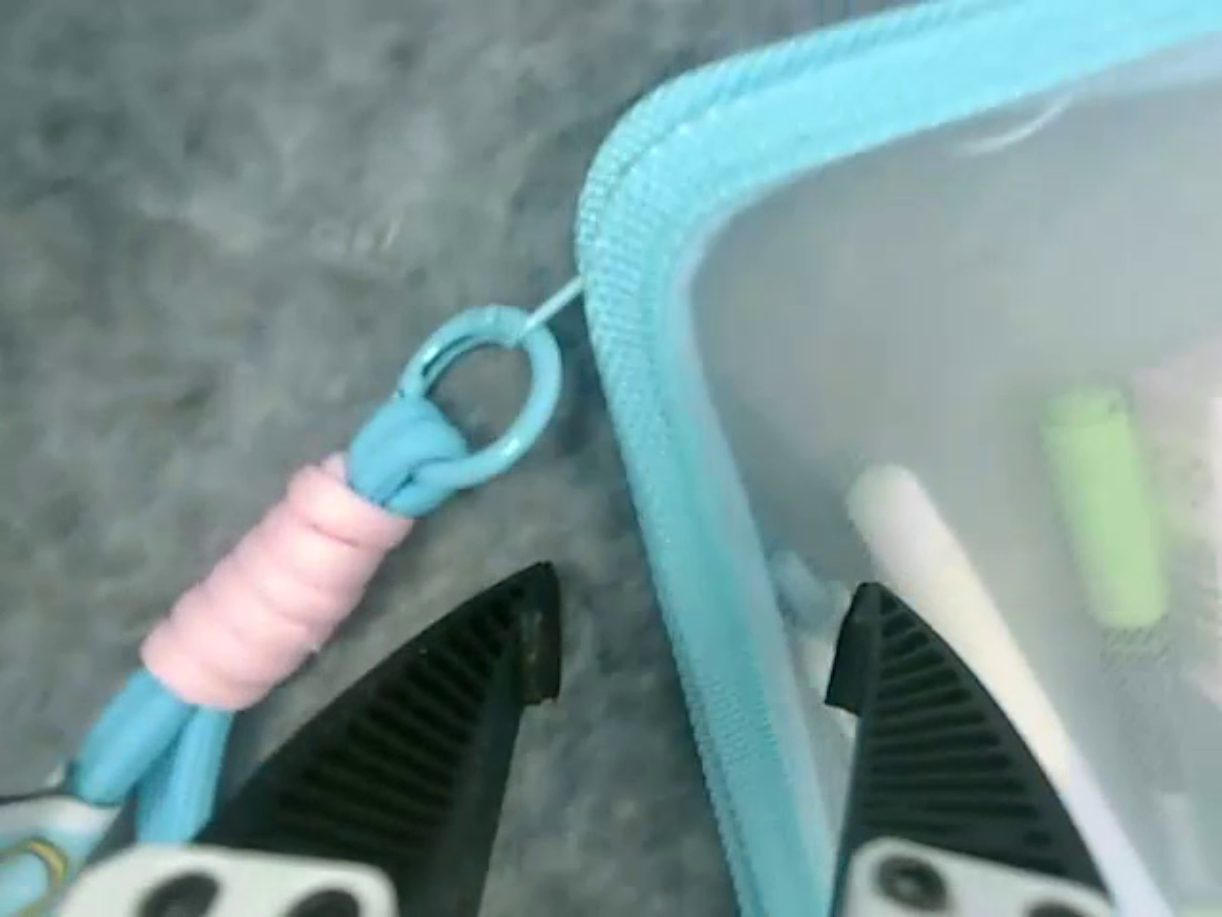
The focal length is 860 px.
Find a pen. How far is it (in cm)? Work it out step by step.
Location: (1106, 505)
Edge pixels: (1065, 520), (1152, 499)
Span in the image = √((1152 - 1065)² + (520 - 499)²) = 89 px
Physical span ≈ 1.4 cm
Distance from the camera = focal length · physical span / span in the image = 860 · 1.4 / 89 = 13.5 cm
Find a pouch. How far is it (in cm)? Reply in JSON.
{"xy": [659, 409], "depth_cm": 11.1}
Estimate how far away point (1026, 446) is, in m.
0.128
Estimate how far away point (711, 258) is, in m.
0.110
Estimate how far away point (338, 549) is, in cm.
10.1
